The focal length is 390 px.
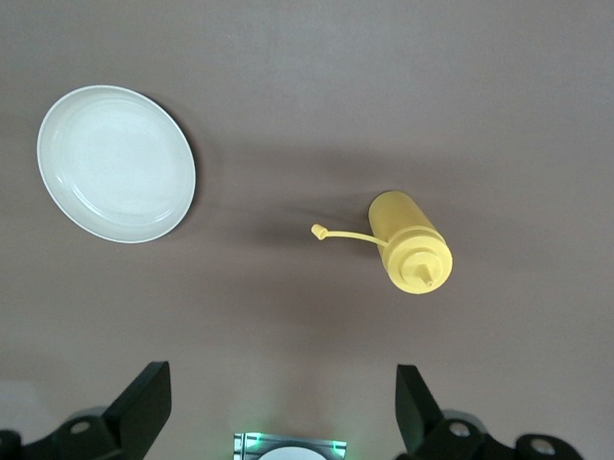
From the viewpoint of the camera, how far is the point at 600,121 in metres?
0.46

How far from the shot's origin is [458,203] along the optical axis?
0.51 metres

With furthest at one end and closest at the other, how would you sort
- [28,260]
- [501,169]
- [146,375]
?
1. [28,260]
2. [501,169]
3. [146,375]

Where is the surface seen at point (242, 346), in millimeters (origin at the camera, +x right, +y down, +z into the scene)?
(-101, 182, 601)

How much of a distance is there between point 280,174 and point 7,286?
45.1 cm

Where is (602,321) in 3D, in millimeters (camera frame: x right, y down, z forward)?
(439, 136, 560)

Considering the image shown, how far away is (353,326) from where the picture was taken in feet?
1.90

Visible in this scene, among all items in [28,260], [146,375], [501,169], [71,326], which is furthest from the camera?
[71,326]

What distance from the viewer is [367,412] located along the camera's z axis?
0.64m

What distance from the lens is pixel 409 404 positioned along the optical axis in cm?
12.6

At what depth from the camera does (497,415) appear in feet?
2.07

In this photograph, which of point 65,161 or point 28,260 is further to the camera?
point 28,260

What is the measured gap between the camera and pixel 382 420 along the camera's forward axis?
64.3 cm

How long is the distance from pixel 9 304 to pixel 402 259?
23.57 inches

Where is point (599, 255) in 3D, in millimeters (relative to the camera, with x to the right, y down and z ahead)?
(407, 36, 524)

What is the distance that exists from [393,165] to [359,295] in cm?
19.4

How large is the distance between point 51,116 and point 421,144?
457mm

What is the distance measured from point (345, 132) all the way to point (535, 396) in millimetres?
527

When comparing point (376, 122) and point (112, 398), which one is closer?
point (376, 122)

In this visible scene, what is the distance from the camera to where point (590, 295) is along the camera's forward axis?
1.790 feet

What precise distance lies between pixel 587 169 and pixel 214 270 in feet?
1.69

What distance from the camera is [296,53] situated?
45.2 cm

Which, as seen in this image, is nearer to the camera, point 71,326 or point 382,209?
point 382,209
